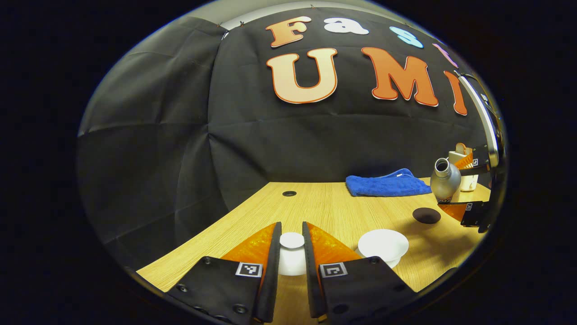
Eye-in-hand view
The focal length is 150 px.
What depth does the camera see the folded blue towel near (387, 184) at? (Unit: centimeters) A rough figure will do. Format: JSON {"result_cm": 45}
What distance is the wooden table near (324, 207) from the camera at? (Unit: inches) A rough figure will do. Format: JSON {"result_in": 17}
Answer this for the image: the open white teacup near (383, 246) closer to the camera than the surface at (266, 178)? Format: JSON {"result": true}
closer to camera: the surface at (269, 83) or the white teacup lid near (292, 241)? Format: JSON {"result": "white teacup lid near (292, 241)"}
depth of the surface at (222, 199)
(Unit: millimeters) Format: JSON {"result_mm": 682}
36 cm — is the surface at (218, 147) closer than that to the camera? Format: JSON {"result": false}
